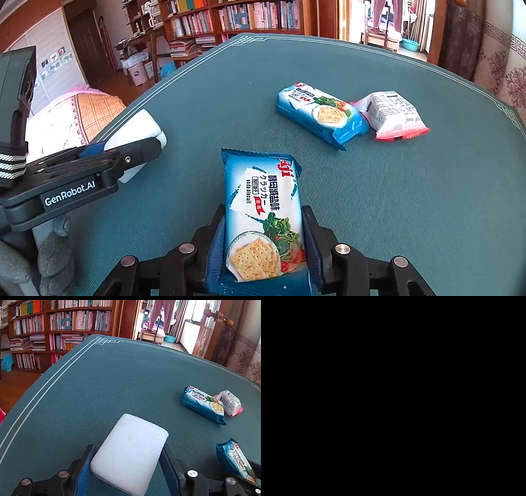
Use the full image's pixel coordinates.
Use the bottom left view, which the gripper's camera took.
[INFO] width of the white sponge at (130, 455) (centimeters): 4.4
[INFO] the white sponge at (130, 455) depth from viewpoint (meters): 0.098
